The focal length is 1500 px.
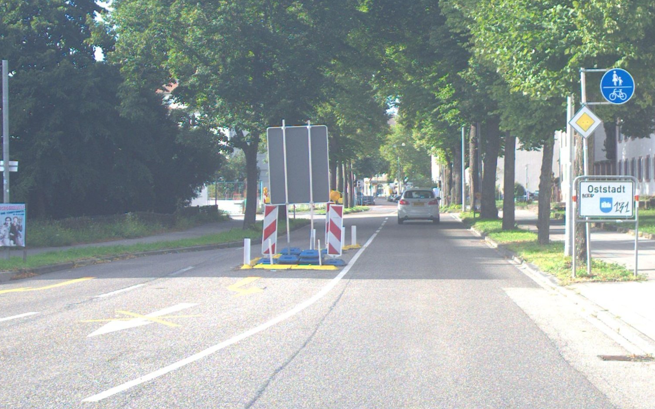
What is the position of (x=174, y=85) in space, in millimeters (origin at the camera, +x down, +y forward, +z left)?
(-4681, 59517, 6092)

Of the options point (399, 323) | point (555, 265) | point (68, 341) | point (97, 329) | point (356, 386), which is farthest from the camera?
point (555, 265)

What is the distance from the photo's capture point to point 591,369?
13859mm

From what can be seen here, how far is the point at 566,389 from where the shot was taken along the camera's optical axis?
40.5 ft

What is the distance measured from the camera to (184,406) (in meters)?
10.9

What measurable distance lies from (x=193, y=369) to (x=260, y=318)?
17.6 feet

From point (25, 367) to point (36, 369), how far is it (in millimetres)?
260

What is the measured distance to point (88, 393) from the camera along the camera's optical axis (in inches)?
456

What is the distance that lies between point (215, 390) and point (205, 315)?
699 cm

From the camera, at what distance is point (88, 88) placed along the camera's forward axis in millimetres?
57469

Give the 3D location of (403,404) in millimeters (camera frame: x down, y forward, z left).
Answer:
(1505, 11333, -576)

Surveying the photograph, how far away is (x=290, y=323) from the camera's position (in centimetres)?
1797

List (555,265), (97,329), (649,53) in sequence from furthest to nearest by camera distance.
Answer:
(555,265) > (649,53) > (97,329)

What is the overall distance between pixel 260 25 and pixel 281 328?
99.8ft

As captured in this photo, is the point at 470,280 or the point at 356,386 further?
the point at 470,280

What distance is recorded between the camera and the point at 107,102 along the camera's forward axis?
5711cm

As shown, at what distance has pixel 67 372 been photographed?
12804mm

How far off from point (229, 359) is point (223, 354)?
50 cm

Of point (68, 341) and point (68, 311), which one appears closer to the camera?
point (68, 341)

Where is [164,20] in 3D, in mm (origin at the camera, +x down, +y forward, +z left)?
(-5836, 47826, 5209)

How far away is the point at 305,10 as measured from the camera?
5217cm

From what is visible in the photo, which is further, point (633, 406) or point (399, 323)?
point (399, 323)

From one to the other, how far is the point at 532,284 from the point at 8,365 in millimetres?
13775
